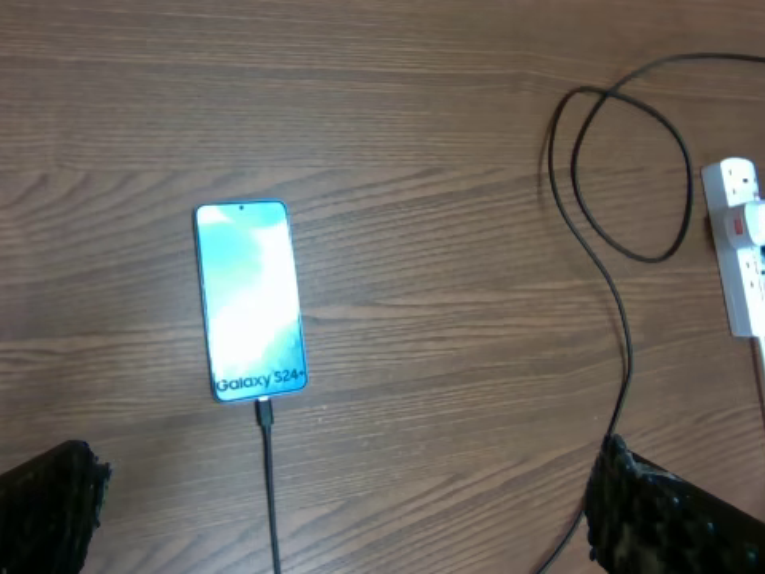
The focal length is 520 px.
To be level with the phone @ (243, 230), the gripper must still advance 0.322 meters.
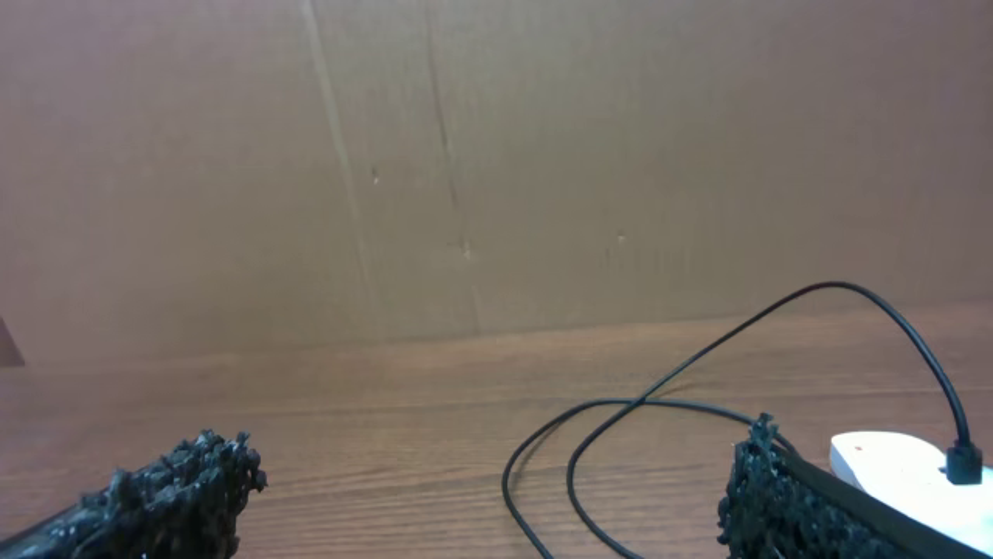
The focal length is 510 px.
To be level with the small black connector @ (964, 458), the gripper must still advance 0.129 meters.
